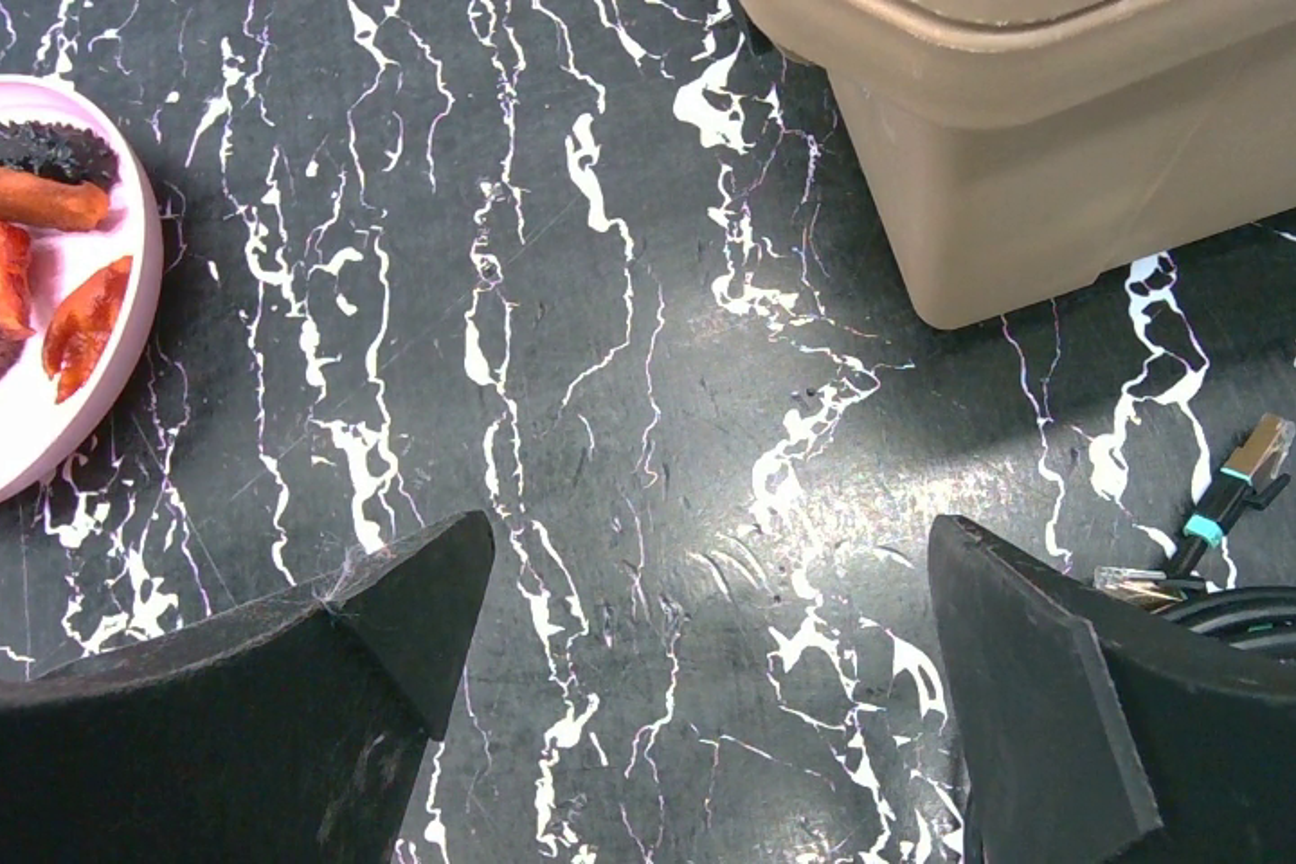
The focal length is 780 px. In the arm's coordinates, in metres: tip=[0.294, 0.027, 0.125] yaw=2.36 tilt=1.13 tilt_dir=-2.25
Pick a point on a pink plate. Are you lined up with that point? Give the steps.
Pink plate: at (33, 431)
Spot straight below the gripper: (788, 576)
Gap right in the image ≈ -0.311 m
Gap up in the image ≈ 0.065 m
Image right, in the arm's axes = (cos(yaw), sin(yaw)) = (cos(2.36), sin(2.36)) = (-0.710, 0.704)
Image up, in the arm's axes = (-sin(yaw), cos(yaw)) = (-0.704, -0.710)
Move = gap right × image right + gap up × image up = -0.311 × (-0.710, 0.704) + 0.065 × (-0.704, -0.710) = (0.175, -0.265) m
Goal = tip + move = (0.294, 0.027) + (0.175, -0.265) = (0.469, -0.238) m
Length of the move = √(0.175² + (-0.265)²) = 0.318 m
Lined up (within 0.02 m)? 0.318 ≥ 0.02, so no
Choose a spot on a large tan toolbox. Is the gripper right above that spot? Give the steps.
Large tan toolbox: at (1077, 130)
Spot straight below the gripper: (788, 576)
Gap right in the image ≈ 0.075 m
Gap up in the image ≈ 0.075 m
Image right, in the arm's axes = (cos(yaw), sin(yaw)) = (cos(2.36), sin(2.36)) = (-0.710, 0.704)
Image up, in the arm's axes = (-sin(yaw), cos(yaw)) = (-0.704, -0.710)
Move = gap right × image right + gap up × image up = 0.075 × (-0.710, 0.704) + 0.075 × (-0.704, -0.710) = (-0.106, 0.000) m
Goal = tip + move = (0.294, 0.027) + (-0.106, 0.000) = (0.188, 0.027) m
Length of the move = √((-0.106)² + 0.000²) = 0.106 m
Lined up (within 0.02 m)? 0.106 ≥ 0.02, so no
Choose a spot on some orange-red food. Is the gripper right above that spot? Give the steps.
Orange-red food: at (87, 314)
Spot straight below the gripper: (788, 576)
Gap right in the image ≈ -0.276 m
Gap up in the image ≈ 0.106 m
Image right, in the arm's axes = (cos(yaw), sin(yaw)) = (cos(2.36), sin(2.36)) = (-0.710, 0.704)
Image up, in the arm's axes = (-sin(yaw), cos(yaw)) = (-0.704, -0.710)
Move = gap right × image right + gap up × image up = -0.276 × (-0.710, 0.704) + 0.106 × (-0.704, -0.710) = (0.121, -0.270) m
Goal = tip + move = (0.294, 0.027) + (0.121, -0.270) = (0.415, -0.243) m
Length of the move = √(0.121² + (-0.270)²) = 0.296 m
Lined up (within 0.02 m)? 0.296 ≥ 0.02, so no
